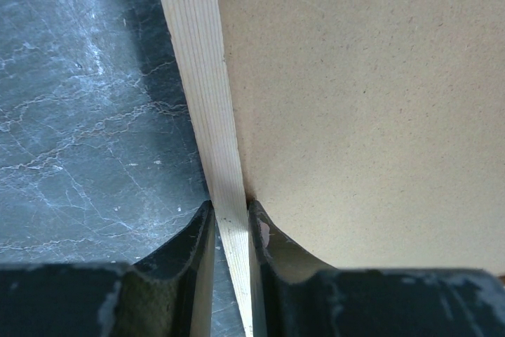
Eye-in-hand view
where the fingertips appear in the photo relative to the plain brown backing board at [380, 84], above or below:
below
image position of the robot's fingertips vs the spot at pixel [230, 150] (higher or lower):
lower
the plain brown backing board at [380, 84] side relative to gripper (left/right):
right
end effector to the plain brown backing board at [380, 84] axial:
0.030 metres
